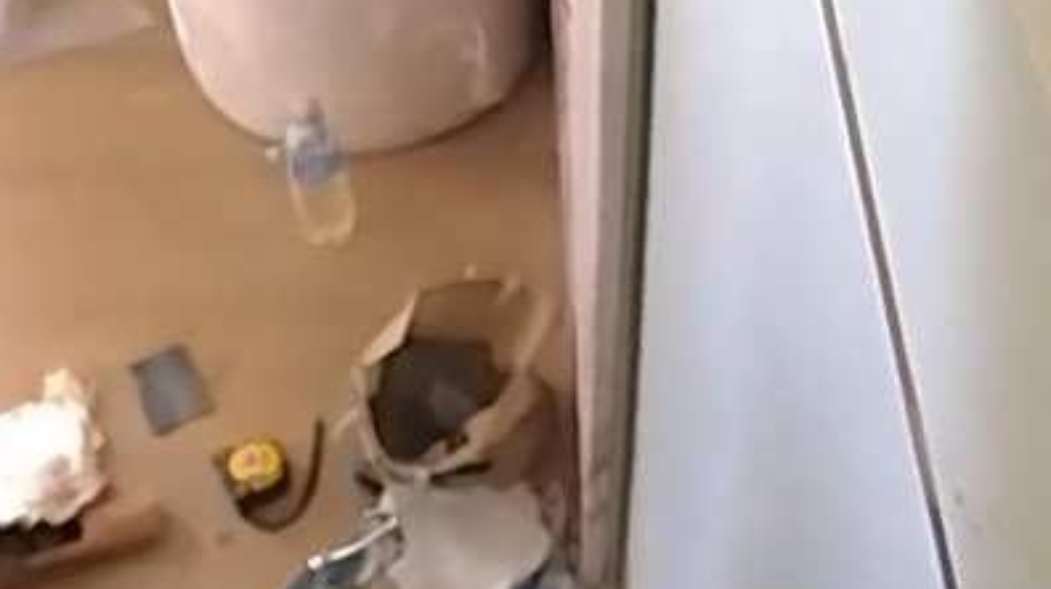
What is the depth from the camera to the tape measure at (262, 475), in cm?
162.4
